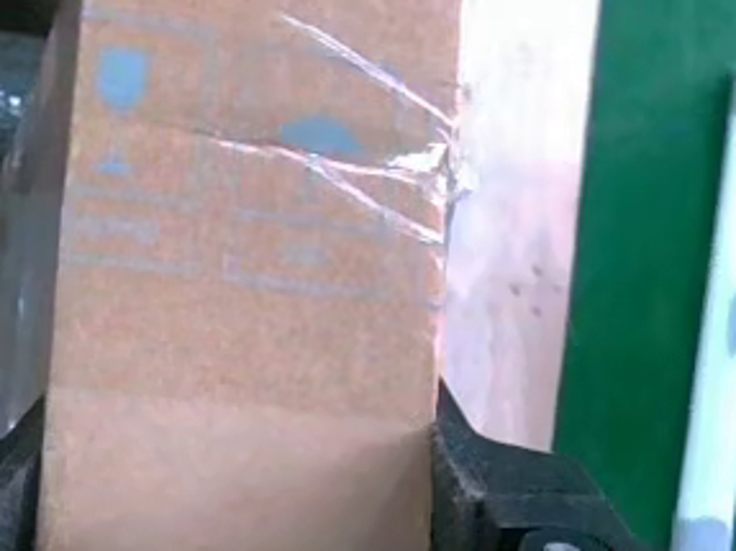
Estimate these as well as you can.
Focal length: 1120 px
<question>Tell me the distance between the spot at pixel <278, 352> and the taped box at <232, 344>. Give it in mm. Answer in a sentence.</question>
<answer>The 3D distance between the spot at pixel <278, 352> and the taped box at <232, 344> comes to 6mm.</answer>
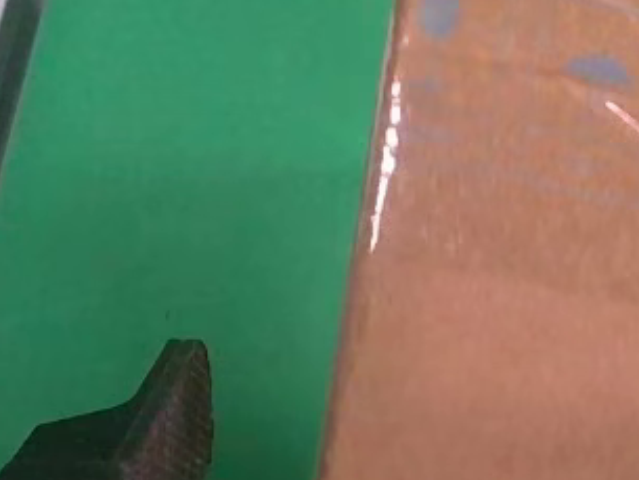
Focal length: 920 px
<question>Tell me the distance between the spot at pixel <80, 200> and the spot at pixel <164, 156>. Give it in mm. Answer in a sentence.</question>
<answer>The 3D distance between the spot at pixel <80, 200> and the spot at pixel <164, 156> comes to 39mm.</answer>
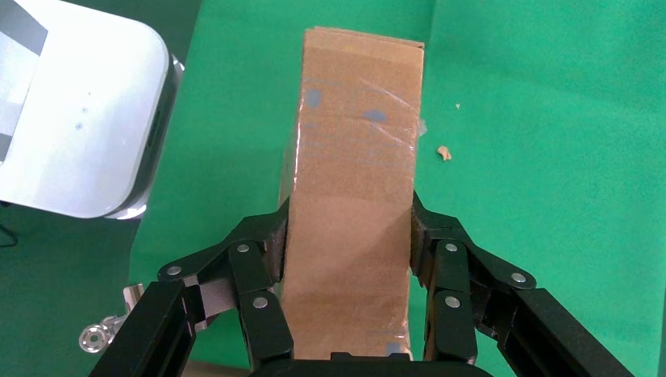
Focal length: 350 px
<question>Tell me the distance between the spot at pixel <597, 275> and the spot at pixel <587, 61>. Give it in mm. Answer in a sentence.</question>
<answer>The 3D distance between the spot at pixel <597, 275> and the spot at pixel <587, 61> comes to 250mm.</answer>
